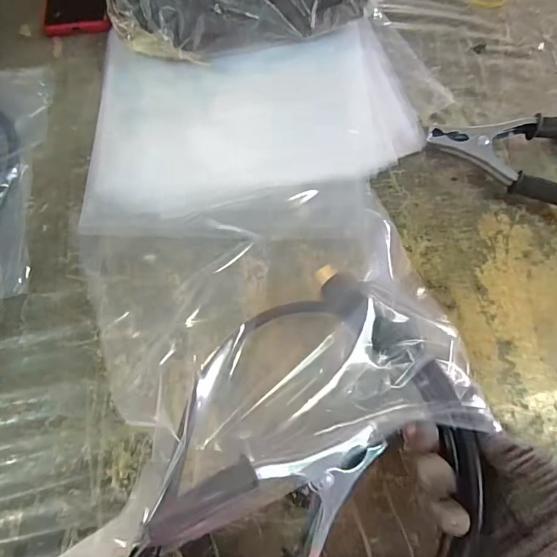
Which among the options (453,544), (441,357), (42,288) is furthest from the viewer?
(42,288)

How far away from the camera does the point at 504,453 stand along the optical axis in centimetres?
23.8

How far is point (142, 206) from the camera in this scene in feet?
1.180

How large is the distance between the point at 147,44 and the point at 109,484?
390 millimetres

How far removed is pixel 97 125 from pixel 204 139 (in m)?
0.109

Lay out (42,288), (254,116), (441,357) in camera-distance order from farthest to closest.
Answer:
1. (254,116)
2. (42,288)
3. (441,357)

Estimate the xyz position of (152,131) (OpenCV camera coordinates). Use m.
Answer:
(-0.125, -0.146, 0.385)

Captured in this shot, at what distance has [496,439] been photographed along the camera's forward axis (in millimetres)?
241

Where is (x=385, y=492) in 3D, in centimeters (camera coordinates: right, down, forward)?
(7.6, 15.5, 30.3)

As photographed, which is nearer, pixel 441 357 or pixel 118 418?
pixel 441 357

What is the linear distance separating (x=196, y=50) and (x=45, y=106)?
16.4cm

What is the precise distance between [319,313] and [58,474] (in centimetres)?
22.9

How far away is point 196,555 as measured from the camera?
0.285 m

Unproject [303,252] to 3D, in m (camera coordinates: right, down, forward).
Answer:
(0.021, -0.024, 0.353)

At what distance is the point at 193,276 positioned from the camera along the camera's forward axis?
1.128 feet

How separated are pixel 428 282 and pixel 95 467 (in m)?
0.304

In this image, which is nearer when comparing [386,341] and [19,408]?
[386,341]

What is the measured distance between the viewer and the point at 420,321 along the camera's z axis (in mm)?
286

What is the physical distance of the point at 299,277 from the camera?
1.147 ft

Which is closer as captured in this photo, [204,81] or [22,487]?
[22,487]

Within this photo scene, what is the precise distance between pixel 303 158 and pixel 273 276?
12.2 centimetres

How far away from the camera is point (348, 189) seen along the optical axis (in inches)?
14.15

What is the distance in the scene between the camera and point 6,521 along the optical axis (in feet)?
0.929
